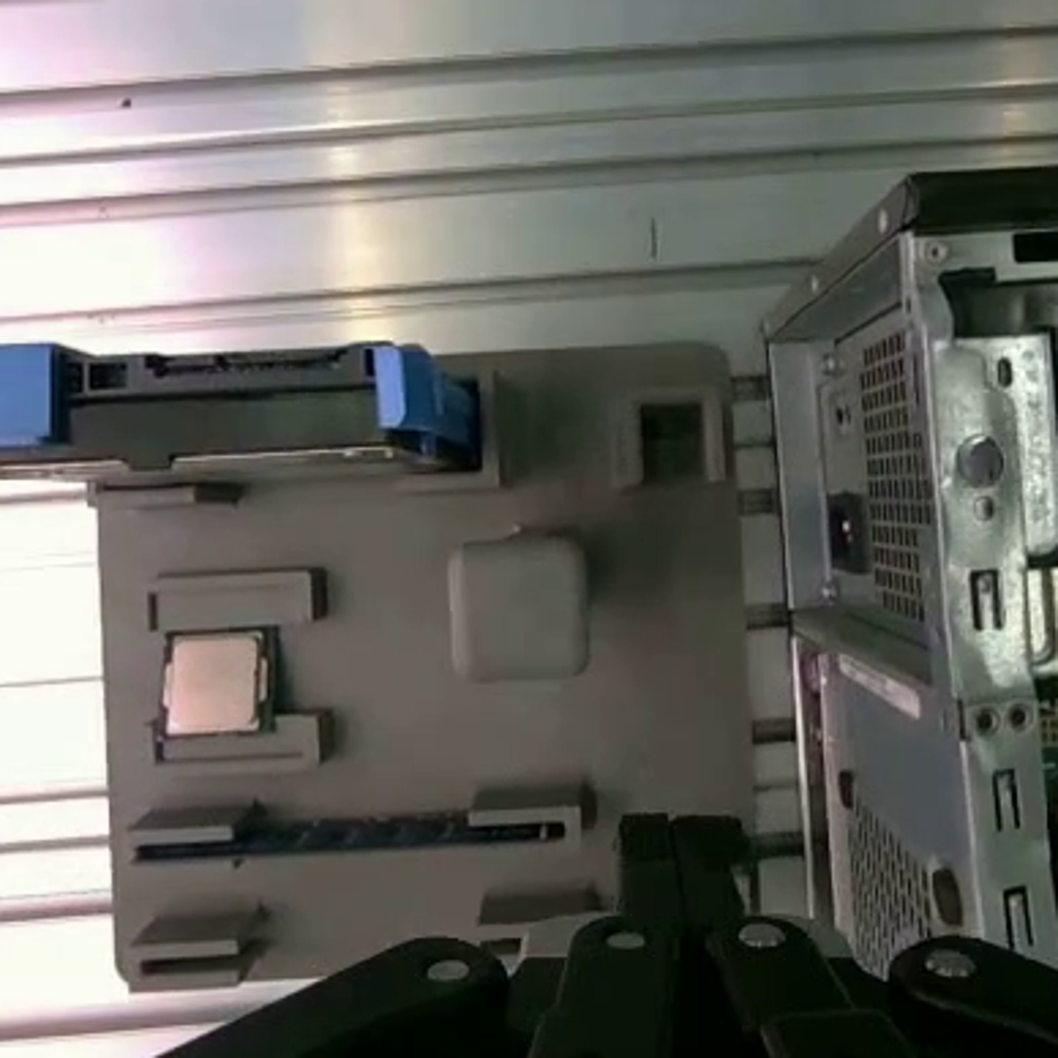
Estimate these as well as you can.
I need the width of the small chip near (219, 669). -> I'd put it at 3.4 cm.
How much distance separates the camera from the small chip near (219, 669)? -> Depth: 35.7 cm.
